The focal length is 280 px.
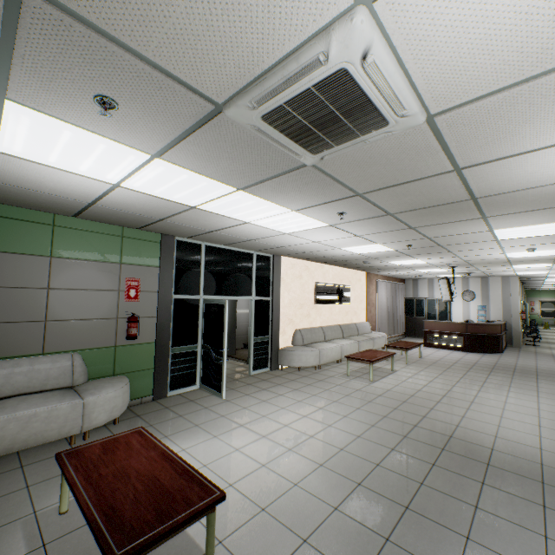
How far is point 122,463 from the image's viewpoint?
8.16 ft

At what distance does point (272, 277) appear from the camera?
801 centimetres

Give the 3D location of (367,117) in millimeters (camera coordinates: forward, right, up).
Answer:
(1828, 591, 1054)

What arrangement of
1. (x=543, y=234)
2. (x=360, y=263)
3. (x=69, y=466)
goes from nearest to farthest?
(x=69, y=466), (x=543, y=234), (x=360, y=263)

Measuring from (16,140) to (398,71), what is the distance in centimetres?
291

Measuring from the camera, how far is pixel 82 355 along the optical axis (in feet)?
15.1

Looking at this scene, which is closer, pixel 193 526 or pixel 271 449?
pixel 193 526

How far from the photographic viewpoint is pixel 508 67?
1481 mm

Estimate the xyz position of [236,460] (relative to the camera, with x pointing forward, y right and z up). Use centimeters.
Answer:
(346, -51, -229)

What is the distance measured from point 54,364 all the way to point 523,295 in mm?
27401

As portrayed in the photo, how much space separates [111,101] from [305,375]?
7012 mm

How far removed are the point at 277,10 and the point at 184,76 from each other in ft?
2.15

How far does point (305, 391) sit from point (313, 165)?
4.99 meters

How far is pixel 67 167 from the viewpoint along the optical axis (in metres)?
2.78

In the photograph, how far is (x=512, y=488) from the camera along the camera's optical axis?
10.0ft

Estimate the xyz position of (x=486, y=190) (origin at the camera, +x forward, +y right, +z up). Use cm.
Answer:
(311, 235, 98)

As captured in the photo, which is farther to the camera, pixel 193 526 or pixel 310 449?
pixel 310 449

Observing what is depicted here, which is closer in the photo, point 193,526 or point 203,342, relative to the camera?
point 193,526

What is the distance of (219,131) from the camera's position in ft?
6.92

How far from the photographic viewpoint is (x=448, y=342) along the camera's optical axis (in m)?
11.6

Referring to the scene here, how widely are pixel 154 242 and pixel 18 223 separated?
200 cm

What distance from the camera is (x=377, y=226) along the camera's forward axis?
4.75 m

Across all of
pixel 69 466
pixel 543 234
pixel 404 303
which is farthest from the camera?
pixel 404 303
